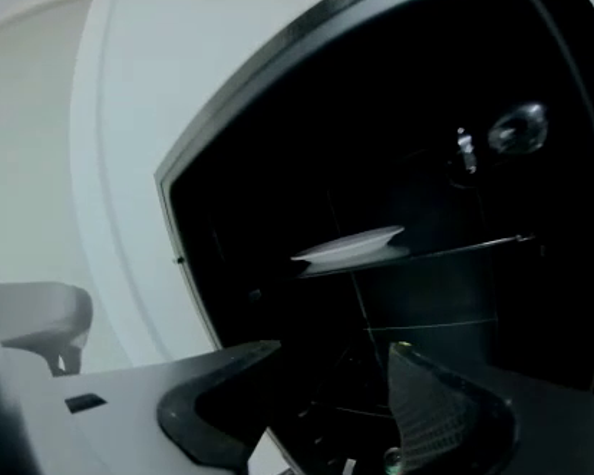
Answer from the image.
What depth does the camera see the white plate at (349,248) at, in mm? Roughly 286 mm
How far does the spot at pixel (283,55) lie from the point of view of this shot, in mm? Roughly 109 mm
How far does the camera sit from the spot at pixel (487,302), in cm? Roughly 28.8 cm
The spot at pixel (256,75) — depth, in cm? Roughly 12.4 cm
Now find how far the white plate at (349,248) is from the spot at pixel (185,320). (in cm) Roughly 53.2 cm
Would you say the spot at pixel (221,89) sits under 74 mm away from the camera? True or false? False
